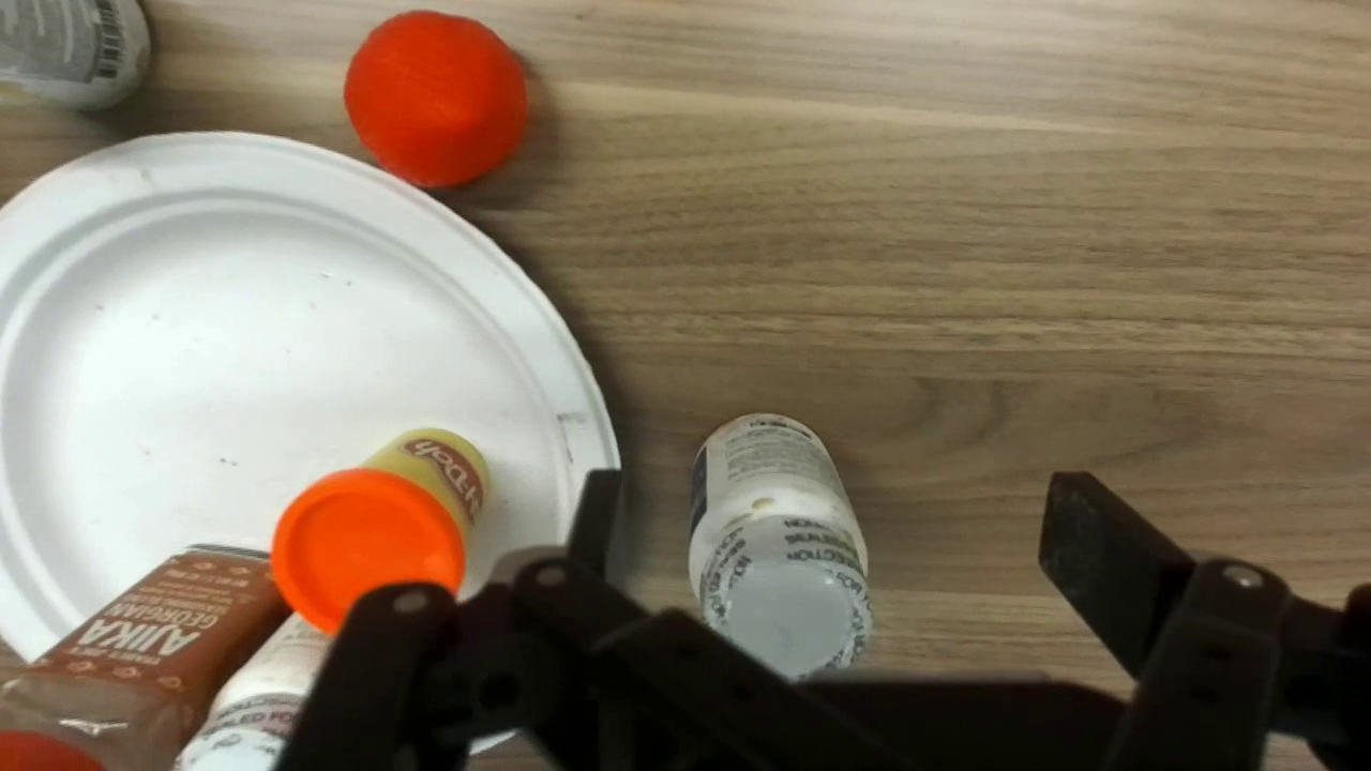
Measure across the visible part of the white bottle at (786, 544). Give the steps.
Physical span ≈ 4.4 cm
Endpoints: (688, 553), (864, 537)
Span in pixels = √((864 − 688)² + (553 − 537)²) = 177 px
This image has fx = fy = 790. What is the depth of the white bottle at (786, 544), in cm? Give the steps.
Depth = focal length × physical span / span in pixels = 790 × 4.4 / 177 = 19.6 cm
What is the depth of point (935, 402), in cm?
25.3
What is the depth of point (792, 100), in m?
0.23
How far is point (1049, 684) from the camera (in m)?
0.10
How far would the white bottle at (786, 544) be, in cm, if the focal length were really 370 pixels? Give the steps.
Depth = focal length × physical span / span in pixels = 370 × 4.4 / 177 = 9.2 cm
